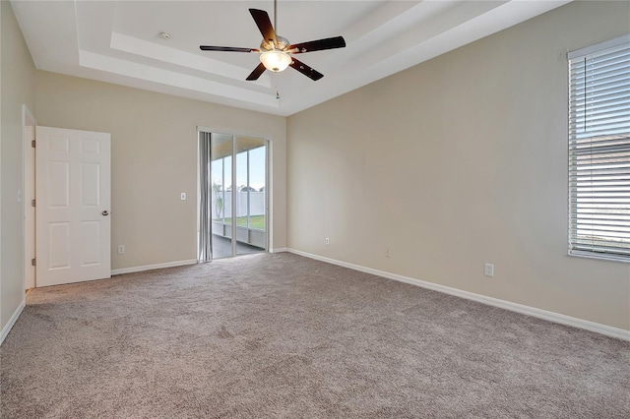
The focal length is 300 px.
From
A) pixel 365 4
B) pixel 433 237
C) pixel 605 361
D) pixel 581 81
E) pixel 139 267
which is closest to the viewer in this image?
pixel 605 361

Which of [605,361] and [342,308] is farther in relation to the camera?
[342,308]

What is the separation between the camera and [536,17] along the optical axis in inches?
117

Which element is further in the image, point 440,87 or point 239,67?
point 239,67

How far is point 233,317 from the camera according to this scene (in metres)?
2.99

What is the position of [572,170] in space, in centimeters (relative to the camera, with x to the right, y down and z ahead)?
(237, -36, 280)

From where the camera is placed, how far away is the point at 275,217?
21.2 feet

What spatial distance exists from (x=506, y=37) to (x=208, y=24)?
3334 mm

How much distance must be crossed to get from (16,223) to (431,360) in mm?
3905

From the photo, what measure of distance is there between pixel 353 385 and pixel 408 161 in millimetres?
3067

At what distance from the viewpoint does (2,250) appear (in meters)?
2.50

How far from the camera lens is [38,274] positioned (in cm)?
391

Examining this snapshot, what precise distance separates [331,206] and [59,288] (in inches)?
160

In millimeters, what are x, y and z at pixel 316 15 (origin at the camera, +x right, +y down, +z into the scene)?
(17, -2205, 3451)

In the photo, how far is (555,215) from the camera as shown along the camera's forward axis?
2.88m

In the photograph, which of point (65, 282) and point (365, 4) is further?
point (65, 282)

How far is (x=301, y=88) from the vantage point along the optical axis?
517cm

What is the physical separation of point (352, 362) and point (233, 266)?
344 centimetres

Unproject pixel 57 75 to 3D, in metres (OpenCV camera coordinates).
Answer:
(-3.52, -1.84, 4.16)

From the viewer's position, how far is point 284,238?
6602 millimetres

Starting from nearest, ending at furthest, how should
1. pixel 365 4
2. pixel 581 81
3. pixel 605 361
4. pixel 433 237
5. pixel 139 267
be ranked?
pixel 605 361, pixel 581 81, pixel 365 4, pixel 433 237, pixel 139 267

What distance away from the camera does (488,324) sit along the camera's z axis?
9.39 feet

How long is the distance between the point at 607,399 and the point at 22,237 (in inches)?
199
